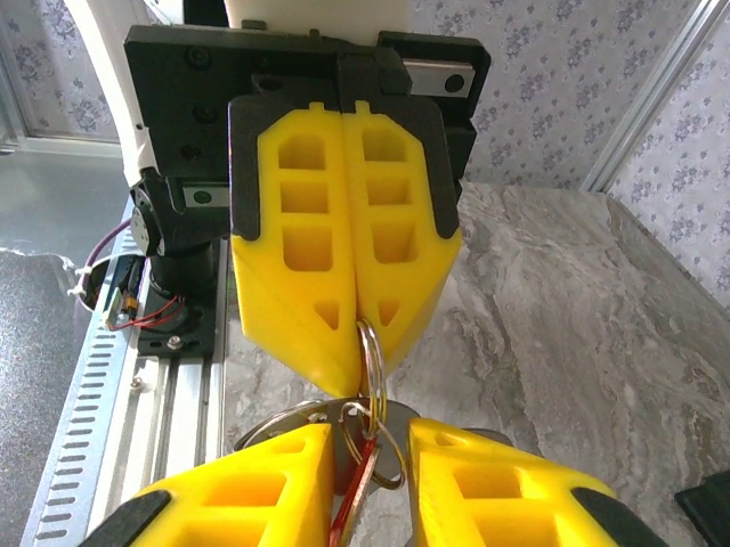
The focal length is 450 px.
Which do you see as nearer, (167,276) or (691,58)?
(167,276)

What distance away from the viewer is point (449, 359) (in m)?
0.496

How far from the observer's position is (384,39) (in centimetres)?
13.0

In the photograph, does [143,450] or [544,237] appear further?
[544,237]

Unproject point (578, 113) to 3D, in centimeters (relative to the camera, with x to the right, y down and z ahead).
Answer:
(38.7, -29.3, 80.6)

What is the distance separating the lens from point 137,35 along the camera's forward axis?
10.8 centimetres

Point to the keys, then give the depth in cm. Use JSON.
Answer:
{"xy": [367, 454], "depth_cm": 9.2}

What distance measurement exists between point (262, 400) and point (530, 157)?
27.36 inches

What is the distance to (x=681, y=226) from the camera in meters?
0.758

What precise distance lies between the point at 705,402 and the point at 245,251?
629 mm

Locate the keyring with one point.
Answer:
[370,353]

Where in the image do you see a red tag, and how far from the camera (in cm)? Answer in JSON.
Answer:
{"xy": [356, 490], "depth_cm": 9.0}

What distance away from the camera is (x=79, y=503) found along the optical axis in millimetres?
329

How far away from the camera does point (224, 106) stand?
12.1cm

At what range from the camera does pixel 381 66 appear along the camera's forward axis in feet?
0.375

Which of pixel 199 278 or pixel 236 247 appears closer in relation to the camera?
pixel 236 247

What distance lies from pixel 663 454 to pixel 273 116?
536mm

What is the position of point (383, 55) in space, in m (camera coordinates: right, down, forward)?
(0.005, -0.059, 0.119)

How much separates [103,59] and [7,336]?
0.267 m

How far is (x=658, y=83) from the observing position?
77.4 cm
